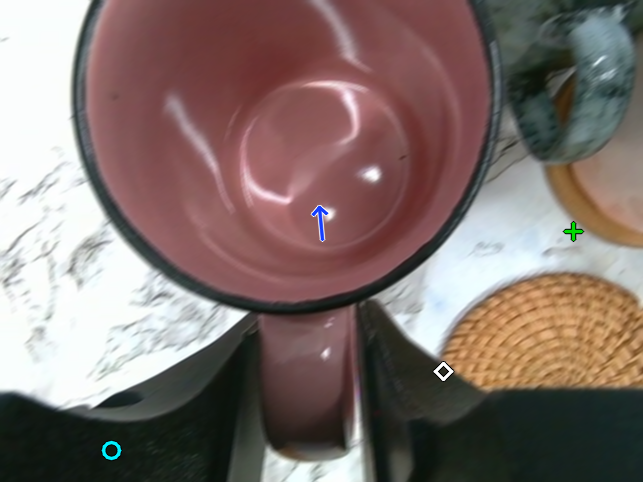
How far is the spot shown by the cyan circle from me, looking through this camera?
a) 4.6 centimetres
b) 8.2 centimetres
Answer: a) 4.6 centimetres
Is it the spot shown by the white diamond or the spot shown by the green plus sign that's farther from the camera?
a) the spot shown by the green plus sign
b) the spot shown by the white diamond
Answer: a) the spot shown by the green plus sign
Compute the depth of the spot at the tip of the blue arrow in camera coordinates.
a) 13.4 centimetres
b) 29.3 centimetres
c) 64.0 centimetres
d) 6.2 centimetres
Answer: a) 13.4 centimetres
